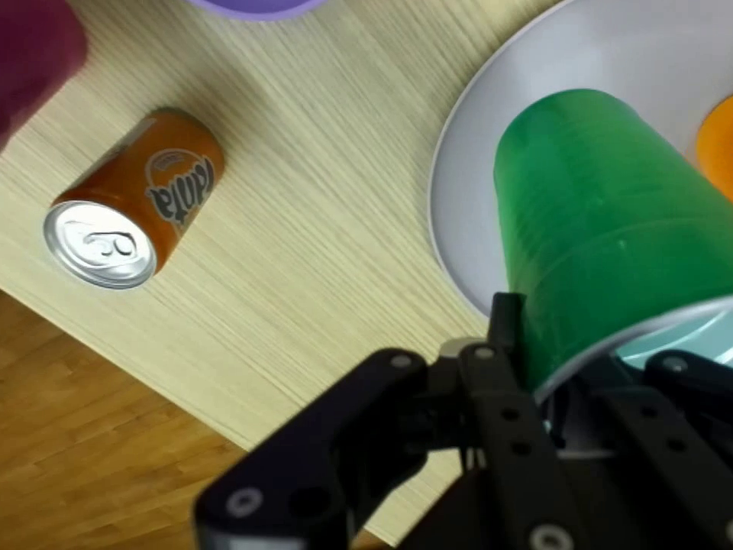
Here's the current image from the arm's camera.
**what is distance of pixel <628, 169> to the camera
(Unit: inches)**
Somewhere near 6.0 in.

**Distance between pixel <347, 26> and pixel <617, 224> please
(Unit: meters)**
Roughly 0.219 m.

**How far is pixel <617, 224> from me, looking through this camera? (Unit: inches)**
Approximately 5.3 in.

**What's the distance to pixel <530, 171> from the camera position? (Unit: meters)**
Its depth is about 0.184 m.

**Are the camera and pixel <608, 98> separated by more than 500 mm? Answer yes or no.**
no

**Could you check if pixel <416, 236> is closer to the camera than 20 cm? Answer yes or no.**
no

